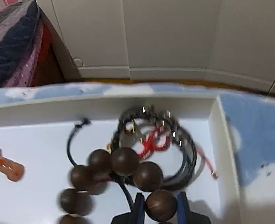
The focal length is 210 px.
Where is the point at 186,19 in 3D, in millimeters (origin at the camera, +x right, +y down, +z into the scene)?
(199, -405, 812)

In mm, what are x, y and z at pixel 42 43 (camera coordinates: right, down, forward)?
(-434, -322, 832)

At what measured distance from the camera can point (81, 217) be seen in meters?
0.136

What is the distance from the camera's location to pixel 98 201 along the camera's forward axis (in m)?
0.145

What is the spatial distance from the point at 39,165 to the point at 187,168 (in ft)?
0.423

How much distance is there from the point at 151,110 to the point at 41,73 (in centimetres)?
89.2

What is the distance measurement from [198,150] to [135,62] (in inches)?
36.40

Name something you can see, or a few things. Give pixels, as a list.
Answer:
- dark wooden bead bracelet [122,161]

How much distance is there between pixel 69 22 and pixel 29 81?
33.4cm

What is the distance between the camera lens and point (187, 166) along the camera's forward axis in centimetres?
15.2

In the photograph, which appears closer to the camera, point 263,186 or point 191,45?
point 263,186

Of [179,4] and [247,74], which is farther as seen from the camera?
[247,74]

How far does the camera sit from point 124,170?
0.131 meters

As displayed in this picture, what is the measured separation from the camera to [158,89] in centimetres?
20.9

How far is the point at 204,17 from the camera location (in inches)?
30.89

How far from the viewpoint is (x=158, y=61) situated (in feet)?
3.352

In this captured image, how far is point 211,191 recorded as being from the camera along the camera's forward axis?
0.143m

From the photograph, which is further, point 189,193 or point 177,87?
point 177,87
